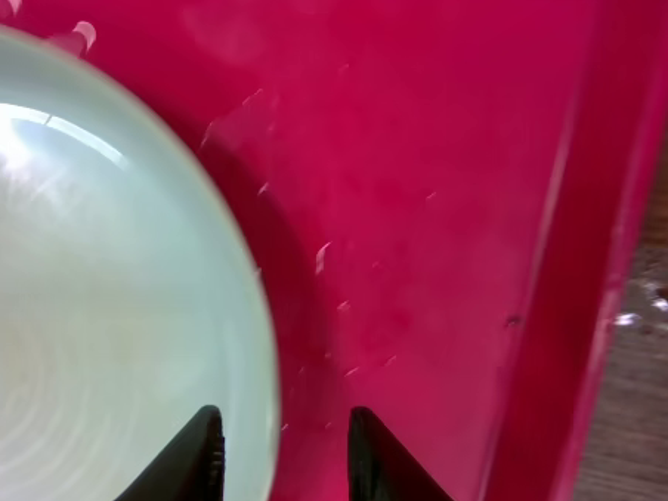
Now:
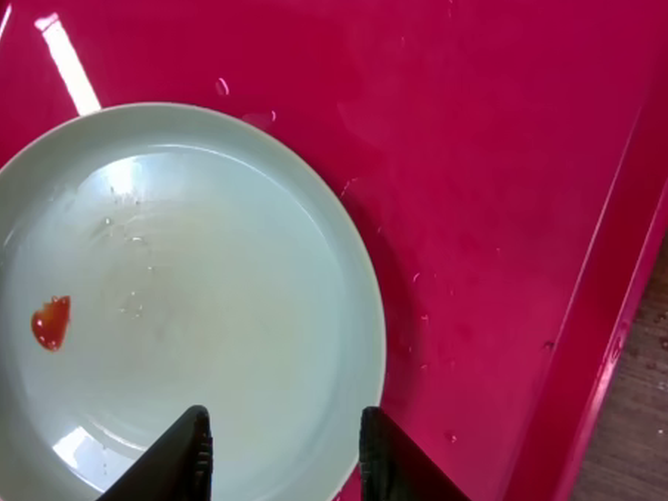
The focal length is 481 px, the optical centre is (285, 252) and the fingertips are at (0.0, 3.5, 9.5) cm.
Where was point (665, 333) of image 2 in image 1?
[661, 283]
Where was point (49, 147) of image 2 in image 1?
out of view
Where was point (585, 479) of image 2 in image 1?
[577, 488]
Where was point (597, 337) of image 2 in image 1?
[579, 305]
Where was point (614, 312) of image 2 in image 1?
[598, 268]
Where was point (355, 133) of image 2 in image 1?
[211, 51]
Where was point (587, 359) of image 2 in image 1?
[571, 335]
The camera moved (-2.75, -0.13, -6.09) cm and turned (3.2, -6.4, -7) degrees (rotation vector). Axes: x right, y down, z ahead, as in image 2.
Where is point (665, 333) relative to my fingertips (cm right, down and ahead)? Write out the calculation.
Same point in image 1: (661, 283)
Lens distortion: small
With the camera's turn undone = (661, 283) rotated by (-3.2, 6.4, 7) degrees = (751, 369)
Parallax in x = 751 - 665 = 86 px
Pixels from centre = 751 - 285 = 466 px
Depth = (focal length * move right - pixels from centre * move ahead) / parallax = (481 * (-2.75) - 466 * (-6.09)) / 86 = (-1322.75 - (-2837.94)) / 86 = 1515.19 / 86 = 17.6 cm
Right of the camera ≈ 14.1 cm
Down from the camera ≈ 3.0 cm
From the fingertips = (right, down, depth) - fingertips = (14.1, 3.0, 17.6) - (0.0, 3.5, 9.5) = (14.1, -0.5, 8.1) cm
Between the fingers? no
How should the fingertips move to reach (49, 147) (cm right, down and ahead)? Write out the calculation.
Same point in image 1: out of view, so can't triangulate
Depth by eye ≈ 19.8 cm
Right of the camera = (x - centre x) * depth / focal length = (49 - 285) * 19.8 / 481 = -9.7 cm
Down from the camera = (y - centre y) * depth / focal length = (147 - 252) * 19.8 / 481 = -4.3 cm
From the fingertips = (right, down, depth) - fingertips = (-9.7, -4.3, 19.8) - (0.0, 3.5, 9.5) = (-9.7, -7.8, 10.3) cm
Between the fingers? no
